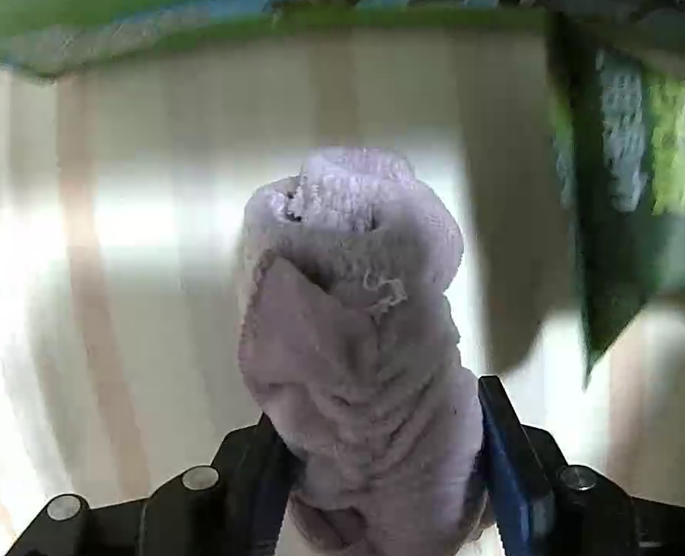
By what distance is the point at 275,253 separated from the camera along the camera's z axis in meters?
0.084

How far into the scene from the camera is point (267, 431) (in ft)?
0.290

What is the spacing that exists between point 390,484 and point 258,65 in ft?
0.400

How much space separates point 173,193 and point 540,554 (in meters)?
0.136

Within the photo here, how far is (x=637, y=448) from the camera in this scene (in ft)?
0.452

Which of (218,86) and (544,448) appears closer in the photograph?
(544,448)

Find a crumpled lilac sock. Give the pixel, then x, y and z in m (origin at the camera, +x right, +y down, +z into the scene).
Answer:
(352, 327), at (0.002, 0.008, 0.081)

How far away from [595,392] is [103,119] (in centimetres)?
18.9

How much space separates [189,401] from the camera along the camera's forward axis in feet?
0.481

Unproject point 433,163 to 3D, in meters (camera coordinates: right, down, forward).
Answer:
(0.026, -0.033, 0.134)

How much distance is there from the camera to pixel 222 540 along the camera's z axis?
0.065 m

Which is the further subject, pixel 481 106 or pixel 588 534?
pixel 481 106

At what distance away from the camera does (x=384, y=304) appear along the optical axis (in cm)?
8.1

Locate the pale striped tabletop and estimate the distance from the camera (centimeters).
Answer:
(151,203), 14.3 centimeters

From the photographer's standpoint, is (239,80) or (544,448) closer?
(544,448)

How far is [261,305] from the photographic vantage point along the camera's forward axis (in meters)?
0.084

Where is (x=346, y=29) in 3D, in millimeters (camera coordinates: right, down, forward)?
(0, -76, 132)

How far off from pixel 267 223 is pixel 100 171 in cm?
9.4

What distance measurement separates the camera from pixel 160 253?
14.4 cm
